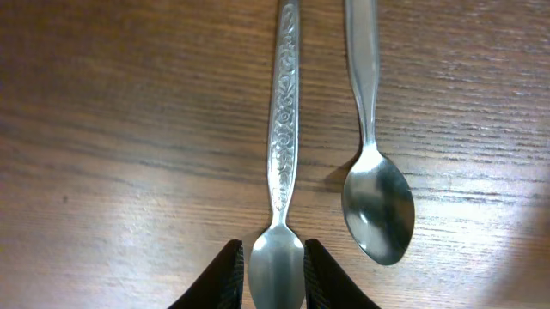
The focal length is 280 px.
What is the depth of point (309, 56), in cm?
9.4
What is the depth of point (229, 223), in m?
0.126
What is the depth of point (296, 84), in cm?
9.7
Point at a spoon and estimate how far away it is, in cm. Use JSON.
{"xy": [376, 196], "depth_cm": 10.5}
